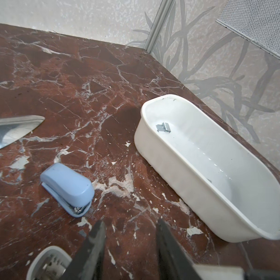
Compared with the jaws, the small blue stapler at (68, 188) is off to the left.
